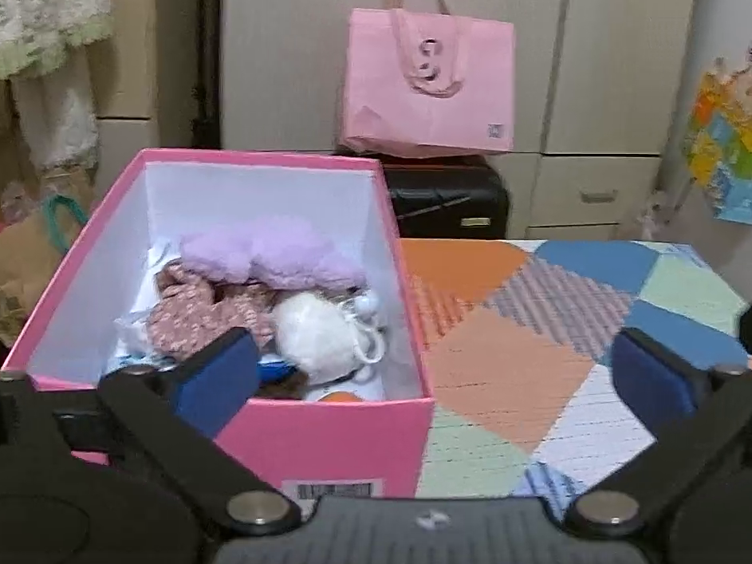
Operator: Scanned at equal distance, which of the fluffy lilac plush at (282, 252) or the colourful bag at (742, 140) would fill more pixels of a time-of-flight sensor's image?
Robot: the colourful bag
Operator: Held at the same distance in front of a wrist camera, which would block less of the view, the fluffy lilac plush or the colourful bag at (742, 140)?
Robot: the fluffy lilac plush
